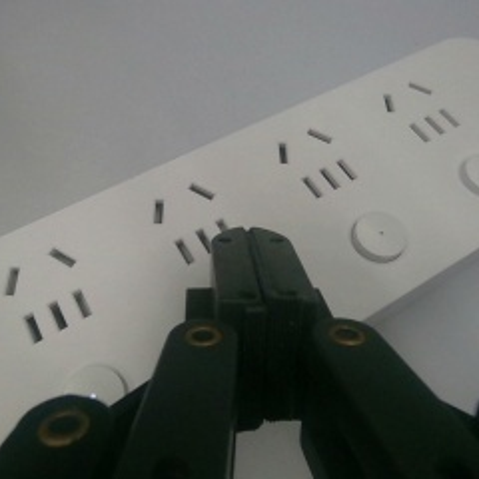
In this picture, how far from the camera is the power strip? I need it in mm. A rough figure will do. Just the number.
130
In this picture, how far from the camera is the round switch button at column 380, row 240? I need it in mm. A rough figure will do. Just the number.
117
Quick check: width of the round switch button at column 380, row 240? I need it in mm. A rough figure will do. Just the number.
14
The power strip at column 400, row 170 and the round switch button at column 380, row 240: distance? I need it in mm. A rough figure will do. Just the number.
27
